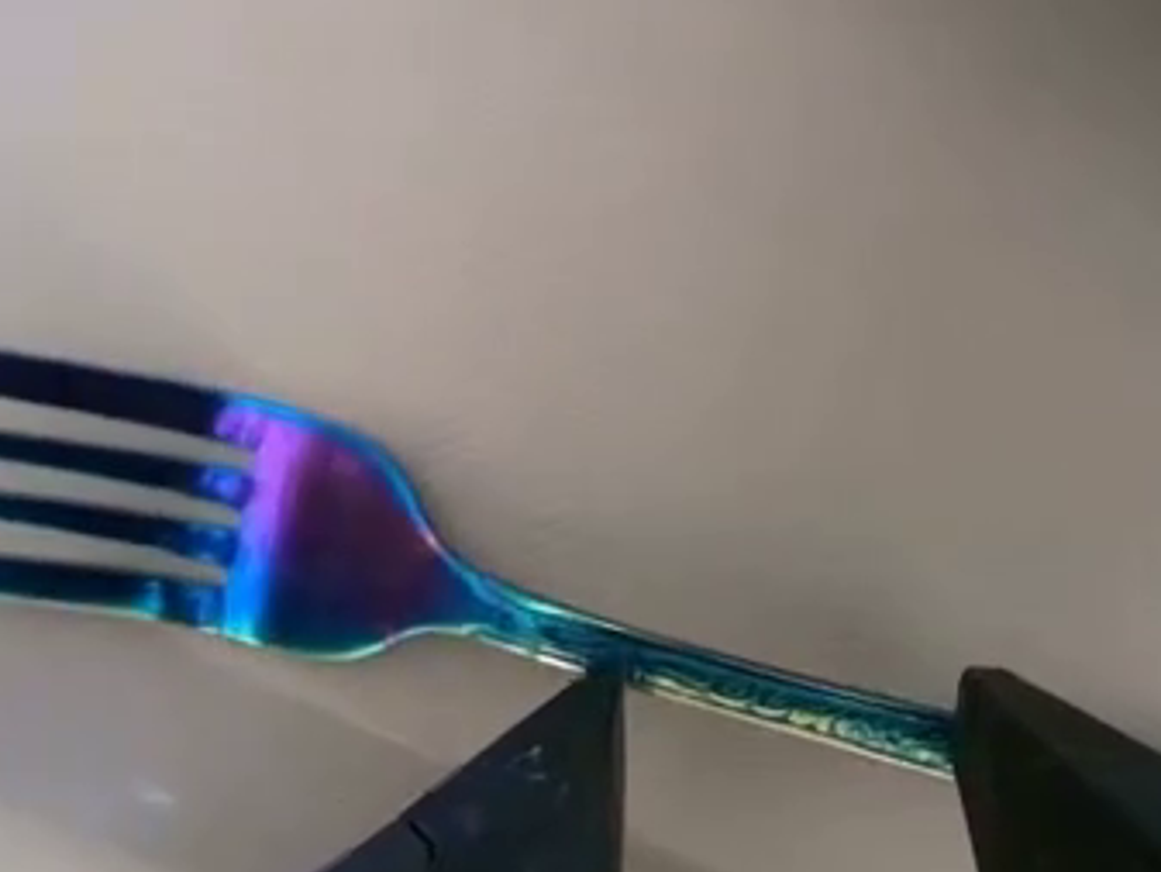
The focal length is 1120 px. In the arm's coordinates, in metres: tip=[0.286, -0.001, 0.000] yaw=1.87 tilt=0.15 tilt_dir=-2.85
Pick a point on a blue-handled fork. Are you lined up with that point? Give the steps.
Blue-handled fork: pixel (373, 549)
Spot straight below the gripper: (783, 694)
Gap right in the picture ~ -0.043 m
Gap up in the picture ~ 0.016 m
Picture right, in the arm's axes = (cos(yaw), sin(yaw)) = (cos(1.87), sin(1.87)) = (-0.295, 0.956)
Picture up, in the arm's axes = (-sin(yaw), cos(yaw)) = (-0.956, -0.295)
Move = gap right * picture right + gap up * picture up = -0.043 * (-0.295, 0.956) + 0.016 * (-0.956, -0.295) = (-0.003, -0.046) m
Target = tip + move = (0.286, -0.001) + (-0.003, -0.046) = (0.283, -0.047) m
Length of the move = sqrt((-0.003)**2 + (-0.046)**2) = 0.046 m
Lined up (within 0.02 m)? 0.046 >= 0.02, so no
